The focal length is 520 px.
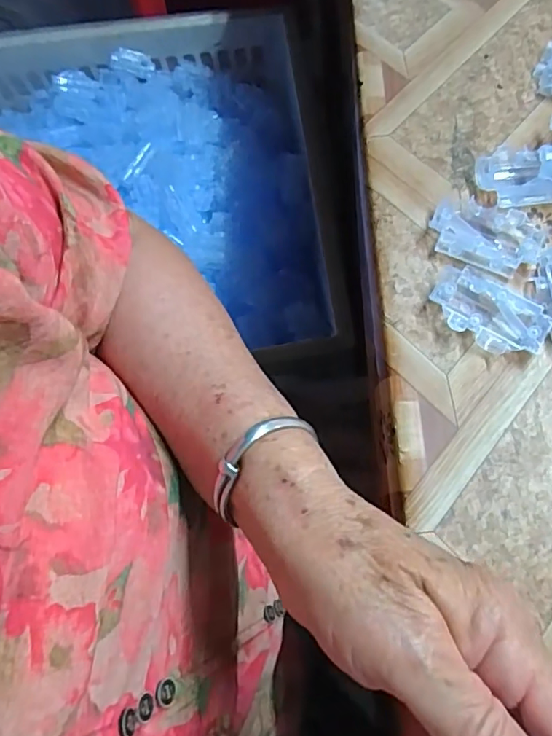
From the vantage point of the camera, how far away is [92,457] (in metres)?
0.225

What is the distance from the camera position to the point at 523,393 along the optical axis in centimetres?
28.2

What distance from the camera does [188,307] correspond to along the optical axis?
268mm

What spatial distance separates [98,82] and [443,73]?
0.690 m

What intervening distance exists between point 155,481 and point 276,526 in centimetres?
7.5

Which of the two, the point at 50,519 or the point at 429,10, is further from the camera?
the point at 429,10

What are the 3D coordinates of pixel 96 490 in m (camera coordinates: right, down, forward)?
(-0.071, 0.048, 0.222)

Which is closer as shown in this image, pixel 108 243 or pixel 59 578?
pixel 59 578

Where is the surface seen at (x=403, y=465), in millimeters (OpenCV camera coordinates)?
(71, 51, 278)

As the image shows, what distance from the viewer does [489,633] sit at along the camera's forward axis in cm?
16.7

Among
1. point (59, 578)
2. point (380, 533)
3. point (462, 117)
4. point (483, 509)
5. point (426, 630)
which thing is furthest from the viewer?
point (462, 117)

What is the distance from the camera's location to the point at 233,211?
2.349ft

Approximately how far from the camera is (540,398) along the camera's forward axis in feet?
0.920

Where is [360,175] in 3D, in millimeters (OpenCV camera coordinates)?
(61, -136, 346)

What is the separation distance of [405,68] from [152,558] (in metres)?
0.365

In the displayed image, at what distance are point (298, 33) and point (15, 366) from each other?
988 mm

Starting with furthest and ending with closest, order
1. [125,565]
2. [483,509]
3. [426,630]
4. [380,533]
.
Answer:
[483,509] > [125,565] > [380,533] > [426,630]

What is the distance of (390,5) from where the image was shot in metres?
0.382

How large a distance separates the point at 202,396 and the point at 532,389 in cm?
18.4

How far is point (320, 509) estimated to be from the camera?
195 mm

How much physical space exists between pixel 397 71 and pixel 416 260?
0.529 ft

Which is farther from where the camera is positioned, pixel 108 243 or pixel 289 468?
pixel 108 243

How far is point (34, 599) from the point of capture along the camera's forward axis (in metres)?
0.201
